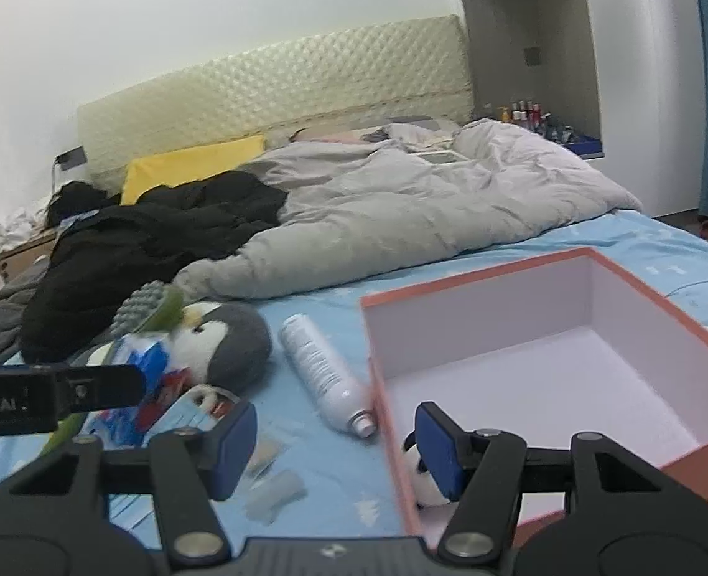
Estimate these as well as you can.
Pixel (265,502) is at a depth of 0.420 m.
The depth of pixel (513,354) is 0.556 m.
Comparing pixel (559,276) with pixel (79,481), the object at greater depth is pixel (559,276).
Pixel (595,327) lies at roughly 0.550 m from the camera.
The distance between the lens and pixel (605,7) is 1.431 m.
